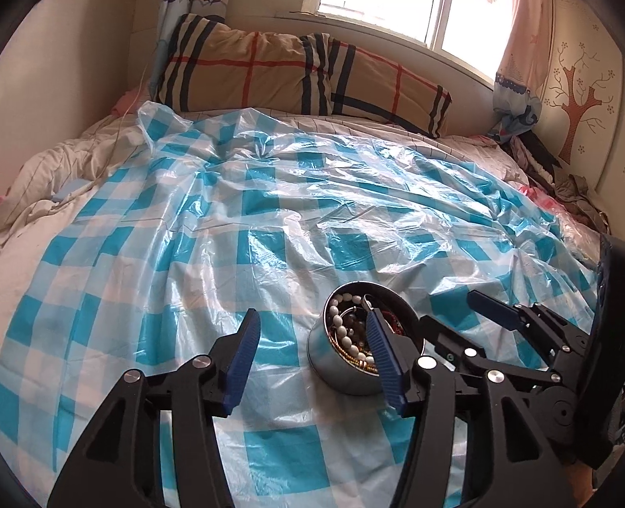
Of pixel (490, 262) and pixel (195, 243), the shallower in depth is pixel (195, 243).
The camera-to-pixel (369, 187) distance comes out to 46.4 centimetres.
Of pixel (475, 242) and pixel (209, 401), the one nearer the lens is pixel (209, 401).
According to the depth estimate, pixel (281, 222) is 32.0 centimetres from the camera.
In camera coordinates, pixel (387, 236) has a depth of 33.5 centimetres.
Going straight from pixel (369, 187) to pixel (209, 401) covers 46.0 centimetres.
